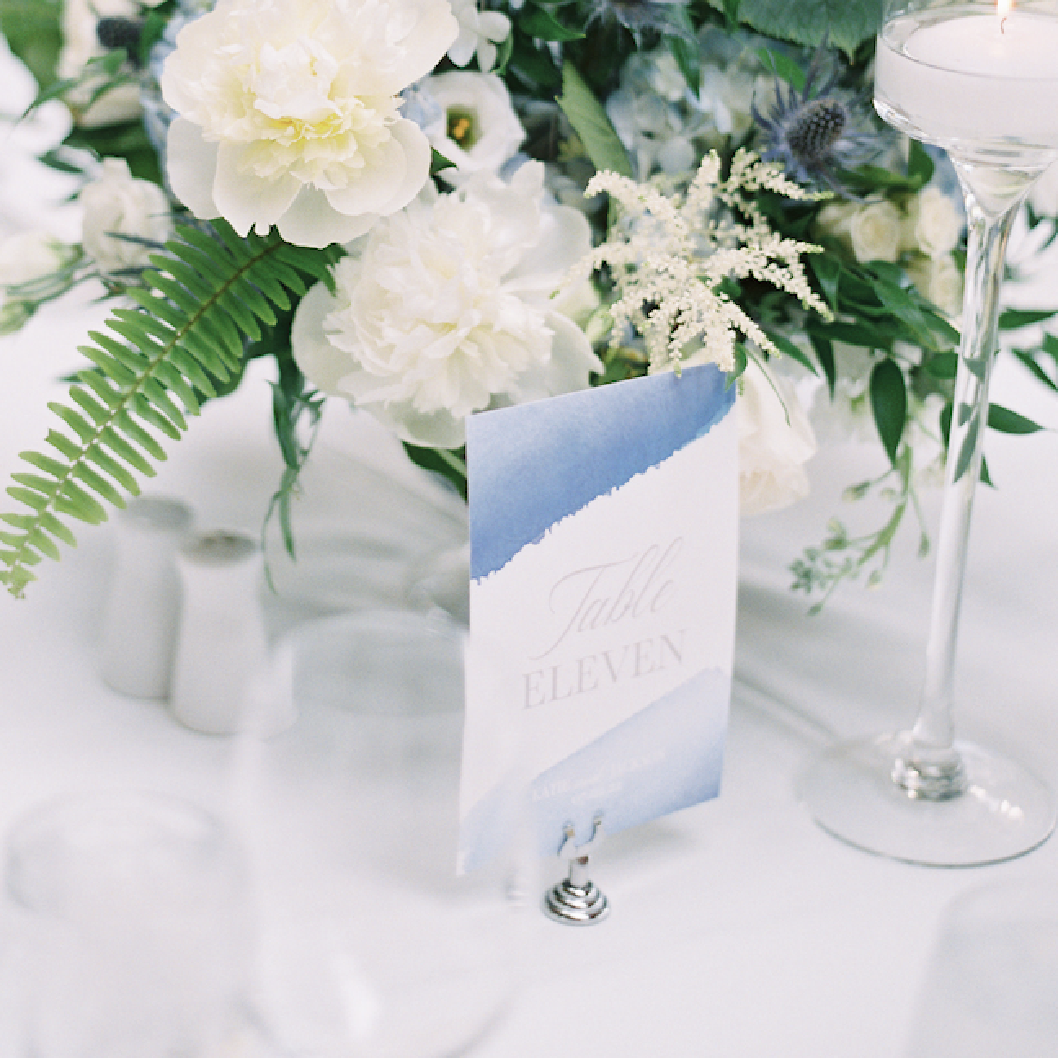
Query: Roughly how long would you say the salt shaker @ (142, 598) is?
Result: 6.3 centimetres.
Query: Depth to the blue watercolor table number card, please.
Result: 92.7 centimetres.
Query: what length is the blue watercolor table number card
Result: 13.7 centimetres.
